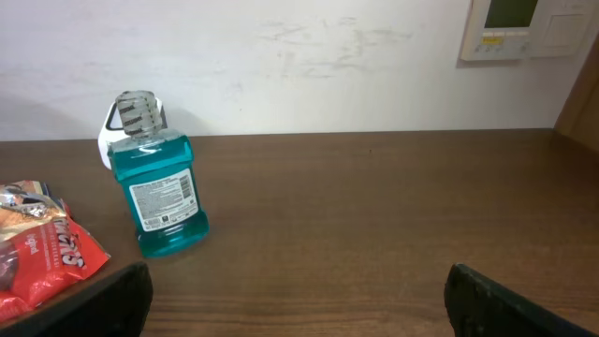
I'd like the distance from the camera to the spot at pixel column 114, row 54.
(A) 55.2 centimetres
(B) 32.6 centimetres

(A) 55.2 centimetres

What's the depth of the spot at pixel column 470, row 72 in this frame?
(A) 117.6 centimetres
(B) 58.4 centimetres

(B) 58.4 centimetres

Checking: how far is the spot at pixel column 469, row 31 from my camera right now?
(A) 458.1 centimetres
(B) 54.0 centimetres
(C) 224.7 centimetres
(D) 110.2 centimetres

(B) 54.0 centimetres

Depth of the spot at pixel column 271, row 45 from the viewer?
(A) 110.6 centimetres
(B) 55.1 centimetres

(B) 55.1 centimetres

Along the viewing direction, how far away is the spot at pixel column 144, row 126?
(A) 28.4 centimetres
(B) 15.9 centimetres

(A) 28.4 centimetres

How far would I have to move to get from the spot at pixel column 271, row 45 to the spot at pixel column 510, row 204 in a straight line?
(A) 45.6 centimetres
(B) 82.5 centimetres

(A) 45.6 centimetres

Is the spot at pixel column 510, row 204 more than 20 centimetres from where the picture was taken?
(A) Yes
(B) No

(A) Yes

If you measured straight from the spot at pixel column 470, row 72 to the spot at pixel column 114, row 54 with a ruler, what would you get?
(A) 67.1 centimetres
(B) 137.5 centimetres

(A) 67.1 centimetres

